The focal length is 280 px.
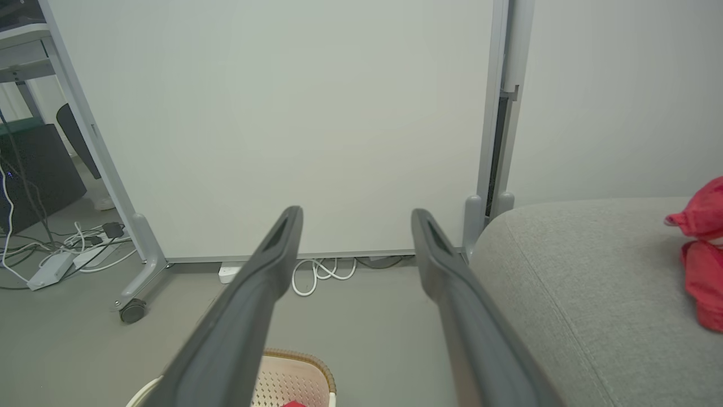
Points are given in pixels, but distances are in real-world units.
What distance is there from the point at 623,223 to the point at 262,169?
69.8cm

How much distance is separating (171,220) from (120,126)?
277mm

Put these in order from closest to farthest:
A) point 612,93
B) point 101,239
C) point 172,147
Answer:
point 612,93
point 172,147
point 101,239

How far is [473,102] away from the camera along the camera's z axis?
606mm

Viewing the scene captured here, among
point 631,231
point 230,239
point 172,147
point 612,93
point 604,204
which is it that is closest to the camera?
point 631,231

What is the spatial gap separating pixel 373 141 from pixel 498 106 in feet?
0.953

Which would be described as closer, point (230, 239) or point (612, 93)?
point (612, 93)

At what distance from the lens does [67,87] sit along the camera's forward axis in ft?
2.074

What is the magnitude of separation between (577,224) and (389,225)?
45.6 centimetres

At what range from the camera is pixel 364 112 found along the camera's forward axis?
0.629m

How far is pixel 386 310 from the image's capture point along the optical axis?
2.324ft

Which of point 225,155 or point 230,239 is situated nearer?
point 225,155

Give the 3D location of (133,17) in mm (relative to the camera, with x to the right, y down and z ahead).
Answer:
(-483, -392, 561)

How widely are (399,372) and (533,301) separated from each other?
0.370 m

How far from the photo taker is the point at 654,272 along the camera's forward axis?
0.258m

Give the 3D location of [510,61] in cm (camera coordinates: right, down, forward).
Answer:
(31.6, -29.3, 56.8)

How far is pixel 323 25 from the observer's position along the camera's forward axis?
55.5 centimetres

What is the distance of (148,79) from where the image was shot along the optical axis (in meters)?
0.619

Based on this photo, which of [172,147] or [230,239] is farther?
[230,239]

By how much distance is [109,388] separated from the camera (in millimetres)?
573

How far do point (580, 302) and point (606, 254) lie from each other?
0.080 m

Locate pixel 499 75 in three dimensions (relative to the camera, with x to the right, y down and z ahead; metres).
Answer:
(0.296, -0.267, 0.578)

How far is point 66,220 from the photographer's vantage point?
54.77 inches
